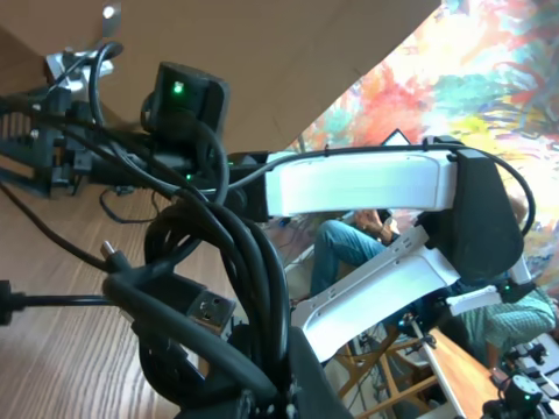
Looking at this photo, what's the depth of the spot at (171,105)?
35.0cm, roughly.
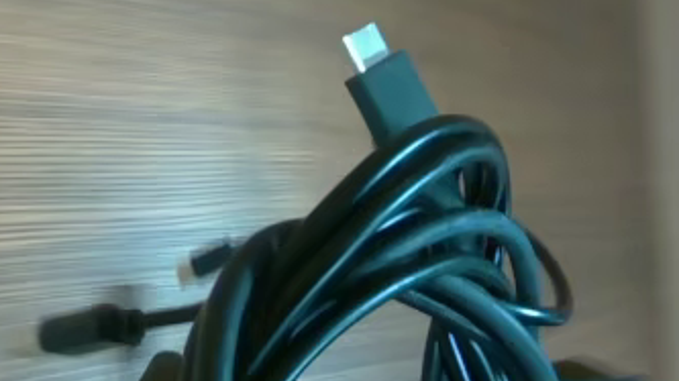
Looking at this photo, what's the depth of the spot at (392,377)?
43.0cm, roughly.
